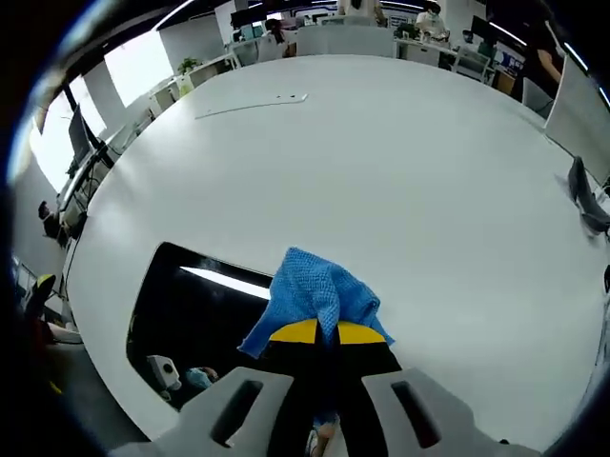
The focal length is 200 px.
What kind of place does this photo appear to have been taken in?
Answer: It appears to be an office with desks and people working in the background.
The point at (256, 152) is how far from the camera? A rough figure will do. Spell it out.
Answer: two hundred fifty millimetres
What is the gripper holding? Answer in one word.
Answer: Cloth
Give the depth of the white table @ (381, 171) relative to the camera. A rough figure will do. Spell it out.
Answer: two hundred four millimetres
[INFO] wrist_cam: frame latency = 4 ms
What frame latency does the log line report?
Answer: The log line reports a frame latency of 4 ms.
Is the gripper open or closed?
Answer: Closed on an object
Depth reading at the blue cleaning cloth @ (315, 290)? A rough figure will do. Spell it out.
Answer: one hundred eleven millimetres
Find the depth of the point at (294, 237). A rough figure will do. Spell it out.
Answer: one hundred seventy-four millimetres
